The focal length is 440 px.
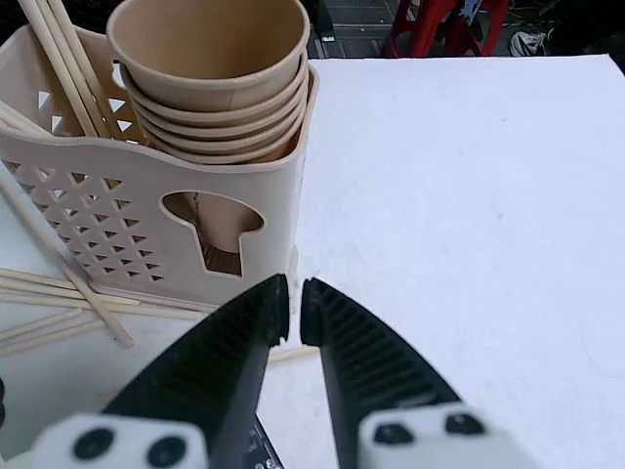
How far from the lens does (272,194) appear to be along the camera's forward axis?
196mm

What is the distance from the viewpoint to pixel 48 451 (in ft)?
0.234

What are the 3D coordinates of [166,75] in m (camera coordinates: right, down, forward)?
(-0.048, -0.052, 0.152)

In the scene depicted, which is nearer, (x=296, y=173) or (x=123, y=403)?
(x=123, y=403)

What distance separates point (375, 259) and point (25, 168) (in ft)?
0.754

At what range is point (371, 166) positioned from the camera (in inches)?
15.40

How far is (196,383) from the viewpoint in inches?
3.69

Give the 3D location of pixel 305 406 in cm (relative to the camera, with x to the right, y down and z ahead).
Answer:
(-0.1, 10.9, 27.4)

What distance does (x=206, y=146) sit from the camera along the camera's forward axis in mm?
174

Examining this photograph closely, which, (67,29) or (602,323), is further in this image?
(602,323)

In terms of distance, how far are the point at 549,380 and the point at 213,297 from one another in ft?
0.745

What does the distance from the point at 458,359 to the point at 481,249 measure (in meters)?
0.093

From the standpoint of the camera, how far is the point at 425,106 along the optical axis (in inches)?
17.28

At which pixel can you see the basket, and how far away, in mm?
(126, 206), 217 mm

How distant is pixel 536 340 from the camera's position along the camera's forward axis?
307mm

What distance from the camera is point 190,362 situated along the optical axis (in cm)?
10.1

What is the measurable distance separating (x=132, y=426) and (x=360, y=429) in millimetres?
40

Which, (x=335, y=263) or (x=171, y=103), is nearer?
(x=171, y=103)
